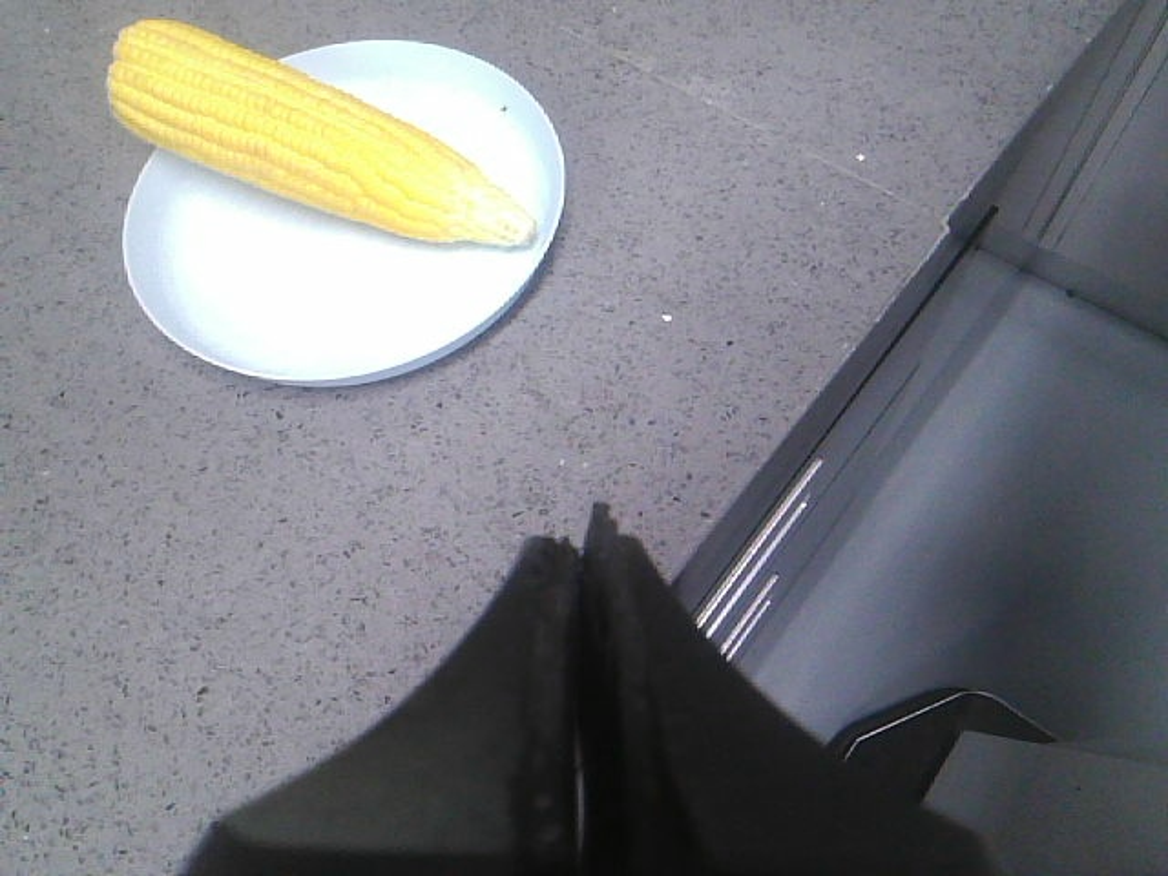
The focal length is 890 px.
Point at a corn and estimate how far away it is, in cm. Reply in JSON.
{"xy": [205, 99], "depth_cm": 35.4}
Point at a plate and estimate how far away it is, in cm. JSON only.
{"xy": [278, 291], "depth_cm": 37.2}
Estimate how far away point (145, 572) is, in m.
0.318
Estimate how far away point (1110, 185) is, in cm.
114.5
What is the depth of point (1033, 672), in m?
1.090
